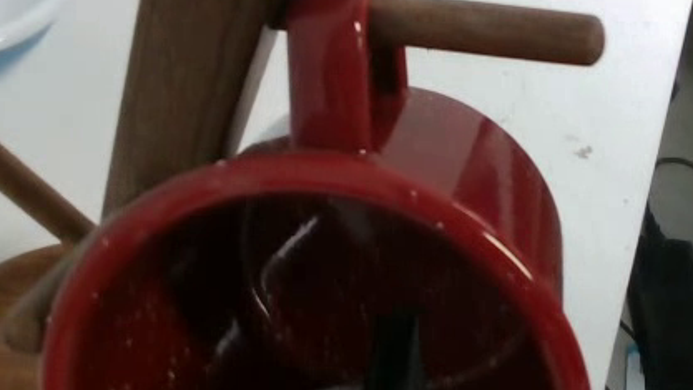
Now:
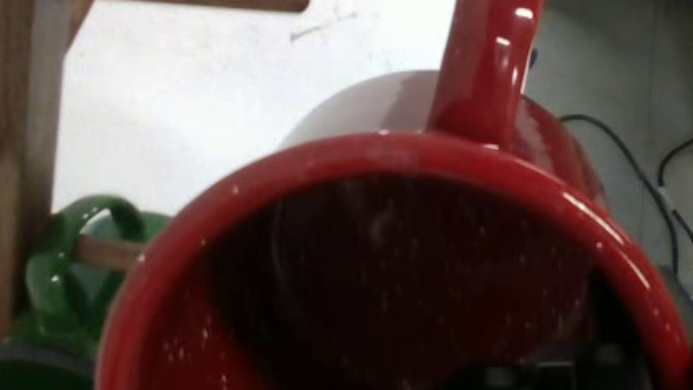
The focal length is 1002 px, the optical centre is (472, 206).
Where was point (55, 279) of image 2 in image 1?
hidden
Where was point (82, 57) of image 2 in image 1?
hidden
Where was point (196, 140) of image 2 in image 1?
hidden
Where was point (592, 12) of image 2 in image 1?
out of view
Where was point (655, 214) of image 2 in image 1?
out of view
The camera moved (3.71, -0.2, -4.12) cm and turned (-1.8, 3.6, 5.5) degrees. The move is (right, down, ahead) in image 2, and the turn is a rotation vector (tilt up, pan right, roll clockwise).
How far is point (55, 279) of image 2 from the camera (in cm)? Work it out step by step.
Match in image 1: hidden, so can't triangulate
Depth by eye ≈ 32.6 cm
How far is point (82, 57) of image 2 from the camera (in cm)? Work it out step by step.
Match in image 1: hidden, so can't triangulate
Depth by eye ≈ 52.9 cm
